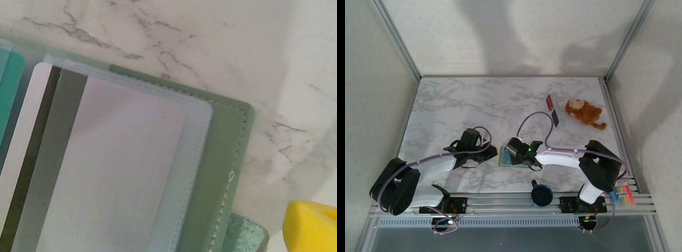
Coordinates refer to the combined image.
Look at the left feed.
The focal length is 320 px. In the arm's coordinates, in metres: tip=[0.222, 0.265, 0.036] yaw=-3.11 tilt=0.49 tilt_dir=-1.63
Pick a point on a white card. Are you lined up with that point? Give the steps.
White card: pixel (106, 180)
Going straight down, the gripper lands at: (137, 199)
Error right in the picture ~ -0.011 m
Error up in the picture ~ 0.006 m
Picture right, in the arm's axes = (cos(yaw), sin(yaw)) = (cos(-3.11), sin(-3.11)) = (-1.000, -0.032)
Picture up, in the arm's axes = (-sin(yaw), cos(yaw)) = (0.032, -1.000)
Move = error right * picture right + error up * picture up = -0.011 * (-1.000, -0.032) + 0.006 * (0.032, -1.000) = (0.011, -0.006) m
Target = tip + move = (0.222, 0.265) + (0.011, -0.006) = (0.233, 0.259) m
Length of the move = sqrt(0.011**2 + (-0.006)**2) = 0.013 m
Lined up (within 0.02 m)? 0.013 < 0.02, so yes
